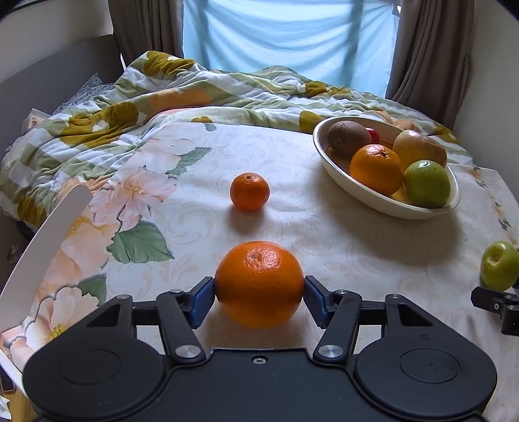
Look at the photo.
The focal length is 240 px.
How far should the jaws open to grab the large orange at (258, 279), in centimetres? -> 5.1 cm
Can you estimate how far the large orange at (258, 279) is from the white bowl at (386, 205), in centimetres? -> 14.6 cm
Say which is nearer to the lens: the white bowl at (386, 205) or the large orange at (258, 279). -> the large orange
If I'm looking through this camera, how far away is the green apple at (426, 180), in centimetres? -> 19.0 cm
